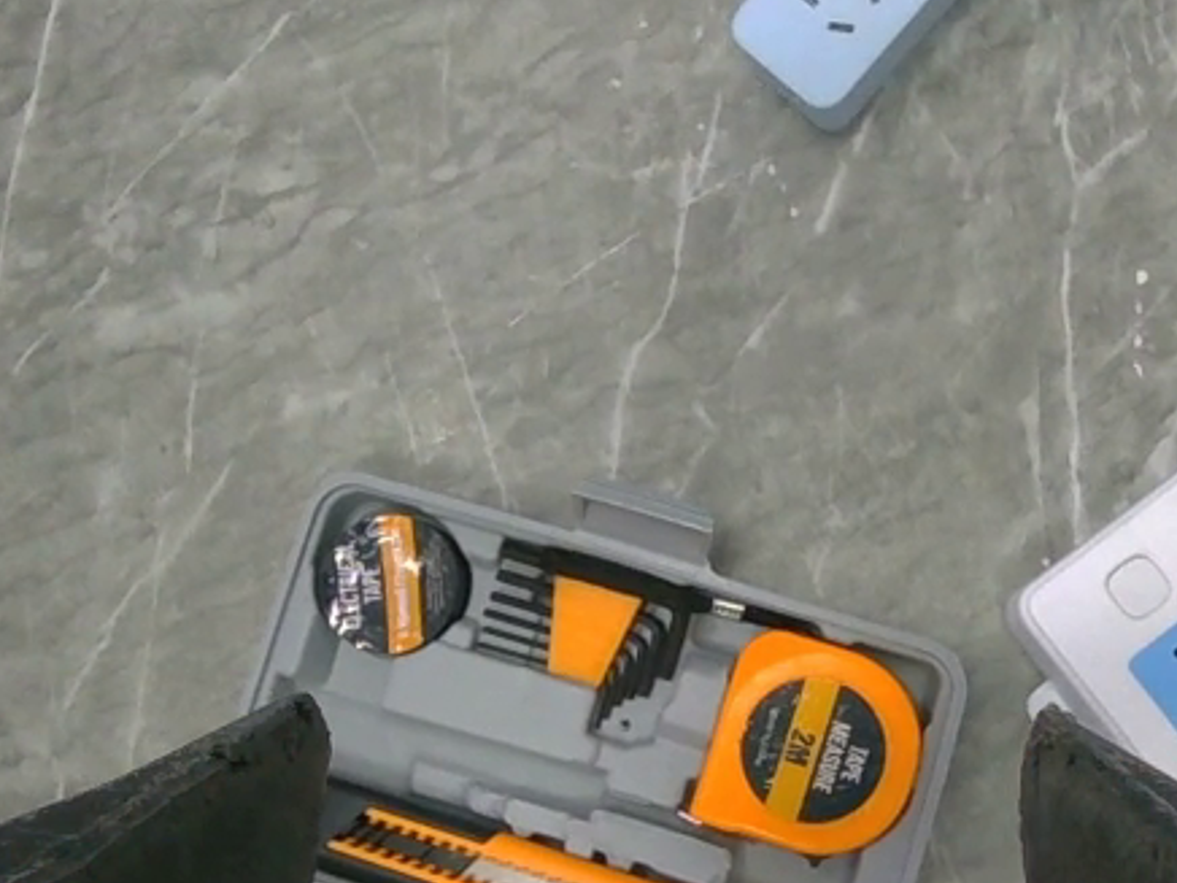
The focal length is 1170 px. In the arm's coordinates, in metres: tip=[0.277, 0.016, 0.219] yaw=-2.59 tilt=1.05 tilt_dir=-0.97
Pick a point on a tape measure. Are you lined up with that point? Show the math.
Tape measure: at (813, 752)
Spot straight below the gripper: (745, 754)
Offset right in the image ≈ 0.019 m
Offset up in the image ≈ 0.002 m
Image right, in the arm's axes = (cos(yaw), sin(yaw)) = (cos(-2.59), sin(-2.59)) = (-0.852, -0.524)
Image up, in the arm's axes = (-sin(yaw), cos(yaw)) = (0.524, -0.852)
Move = offset right * image right + offset up * image up = 0.019 * (-0.852, -0.524) + 0.002 * (0.524, -0.852) = (-0.015, -0.012) m
New position = tip + move = (0.277, 0.016) + (-0.015, -0.012) = (0.262, 0.004) m
Distance to move = sqrt((-0.015)^2 + (-0.012)^2) = 0.019 m
Lined up (within 0.02 m)? 0.019 < 0.02, so yes
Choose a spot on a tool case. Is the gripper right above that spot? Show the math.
Tool case: at (465, 738)
Spot straight below the gripper: (745, 754)
Offset right in the image ≈ -0.085 m
Offset up in the image ≈ 0.004 m
Image right, in the arm's axes = (cos(yaw), sin(yaw)) = (cos(-2.59), sin(-2.59)) = (-0.852, -0.524)
Image up, in the arm's axes = (-sin(yaw), cos(yaw)) = (0.524, -0.852)
Move = offset right * image right + offset up * image up = -0.085 * (-0.852, -0.524) + 0.004 * (0.524, -0.852) = (0.075, 0.041) m
New position = tip + move = (0.277, 0.016) + (0.075, 0.041) = (0.352, 0.057) m
Distance to move = sqrt(0.075^2 + 0.041^2) = 0.085 m
Lined up (within 0.02 m)? 0.085 >= 0.02, so no
